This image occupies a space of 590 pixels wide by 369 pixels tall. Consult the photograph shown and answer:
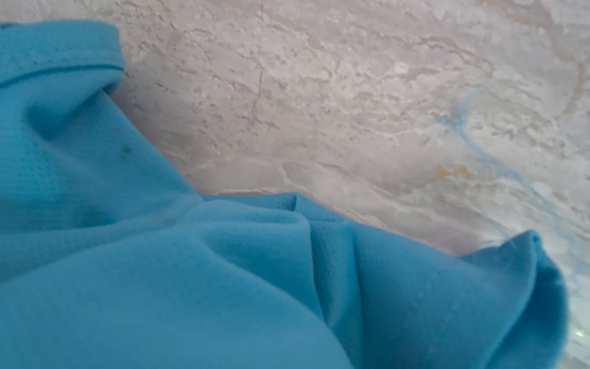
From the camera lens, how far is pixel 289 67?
119 mm

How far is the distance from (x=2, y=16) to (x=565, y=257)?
242 millimetres

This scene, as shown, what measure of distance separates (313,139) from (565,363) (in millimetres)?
104

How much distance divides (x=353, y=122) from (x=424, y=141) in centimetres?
2.6

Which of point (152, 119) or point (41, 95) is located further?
point (152, 119)

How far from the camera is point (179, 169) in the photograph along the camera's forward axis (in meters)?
0.118

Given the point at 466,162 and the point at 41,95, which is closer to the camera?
the point at 41,95

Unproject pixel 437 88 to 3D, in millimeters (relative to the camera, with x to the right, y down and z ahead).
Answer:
(51, -32, 112)

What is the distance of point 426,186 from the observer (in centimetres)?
10.8

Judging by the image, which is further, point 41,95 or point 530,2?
point 530,2

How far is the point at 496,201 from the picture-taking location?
0.106 m

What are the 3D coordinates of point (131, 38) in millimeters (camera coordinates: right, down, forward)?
(-70, -58, 127)

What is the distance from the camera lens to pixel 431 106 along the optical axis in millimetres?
112

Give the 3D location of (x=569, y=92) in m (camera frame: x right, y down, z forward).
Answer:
(0.093, -0.029, 0.108)

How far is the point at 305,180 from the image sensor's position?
113mm

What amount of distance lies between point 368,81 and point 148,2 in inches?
3.86

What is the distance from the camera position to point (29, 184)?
81 millimetres

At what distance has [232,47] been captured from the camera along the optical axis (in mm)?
122

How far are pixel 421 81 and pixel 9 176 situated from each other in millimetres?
131

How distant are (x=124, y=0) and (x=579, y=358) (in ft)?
0.679

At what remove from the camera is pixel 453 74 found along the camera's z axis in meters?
0.112
